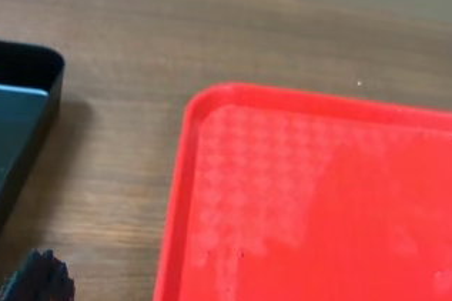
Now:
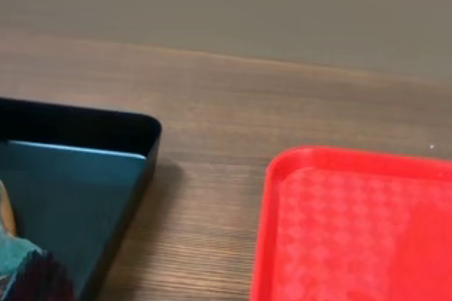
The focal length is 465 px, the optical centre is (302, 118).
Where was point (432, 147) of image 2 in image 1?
[359, 84]
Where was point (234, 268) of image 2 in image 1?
[147, 217]
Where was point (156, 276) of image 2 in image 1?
[61, 228]
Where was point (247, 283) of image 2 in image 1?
[160, 232]
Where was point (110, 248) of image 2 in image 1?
[4, 203]
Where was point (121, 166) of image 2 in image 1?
[18, 104]
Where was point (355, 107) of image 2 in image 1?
[283, 39]
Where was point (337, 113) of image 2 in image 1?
[264, 45]
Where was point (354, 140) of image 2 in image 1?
[280, 75]
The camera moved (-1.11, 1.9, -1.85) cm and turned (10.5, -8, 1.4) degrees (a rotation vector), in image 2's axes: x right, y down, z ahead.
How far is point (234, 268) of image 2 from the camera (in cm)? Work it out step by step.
Same point in image 1: (147, 217)
Lens distortion: small
Corrected for the turn = (147, 217) rotated by (-10.5, 8, -1.4) degrees = (213, 309)
Shift in y = 309 - 268 = 41 px
Pixels from centre = 309 - 118 = 191 px
Depth = (focal length · move down - pixels from centre · move ahead) / shift = (465 · 1.9 - 191 · (-1.85)) / 41 = (883.5 - (-353.35)) / 41 = 1236.85 / 41 = 30.2 cm
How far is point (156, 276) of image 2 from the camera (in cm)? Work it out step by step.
Same point in image 1: (61, 228)
Lens distortion: small
Corrected for the turn = (61, 228) rotated by (-10.5, 8, -1.4) degrees = (130, 319)
Shift in y = 319 - 276 = 43 px
Pixels from centre = 319 - 118 = 201 px
Depth = (focal length · move down - pixels from centre · move ahead) / shift = (465 · 1.9 - 201 · (-1.85)) / 43 = (883.5 - (-371.85)) / 43 = 1255.35 / 43 = 29.2 cm
